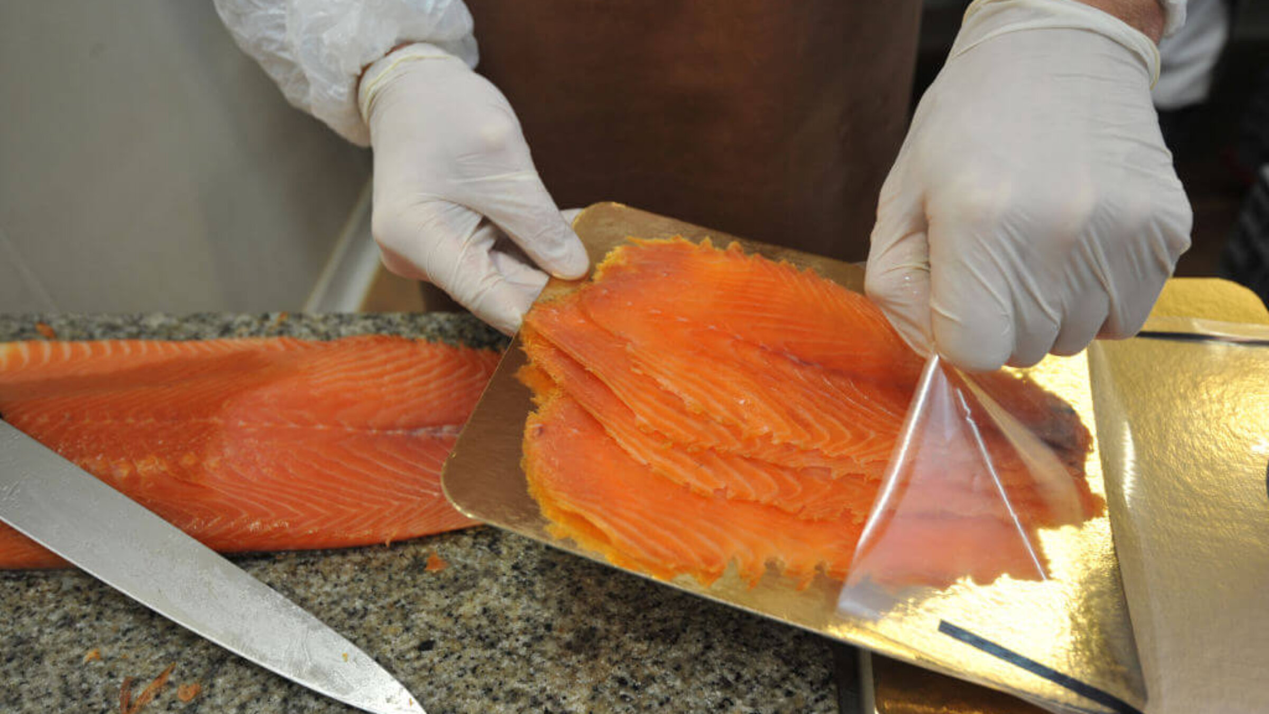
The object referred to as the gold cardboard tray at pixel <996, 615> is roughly 251 mm long.
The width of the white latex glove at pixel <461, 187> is 81 mm.
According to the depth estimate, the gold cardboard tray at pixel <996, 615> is 356 mm from the camera.
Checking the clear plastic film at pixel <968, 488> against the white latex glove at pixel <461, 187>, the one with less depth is the clear plastic film.
